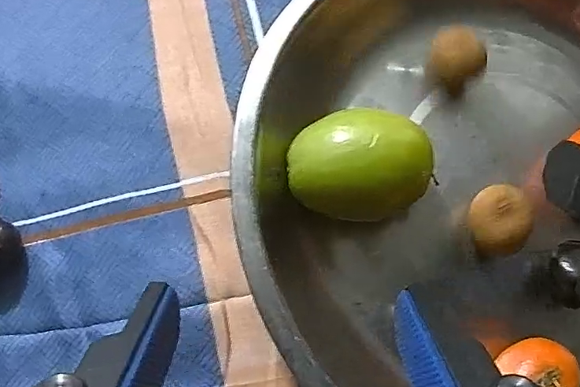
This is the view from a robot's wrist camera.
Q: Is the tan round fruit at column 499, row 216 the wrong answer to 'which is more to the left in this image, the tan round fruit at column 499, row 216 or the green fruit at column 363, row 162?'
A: Yes
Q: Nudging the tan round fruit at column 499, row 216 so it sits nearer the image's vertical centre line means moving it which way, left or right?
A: Left
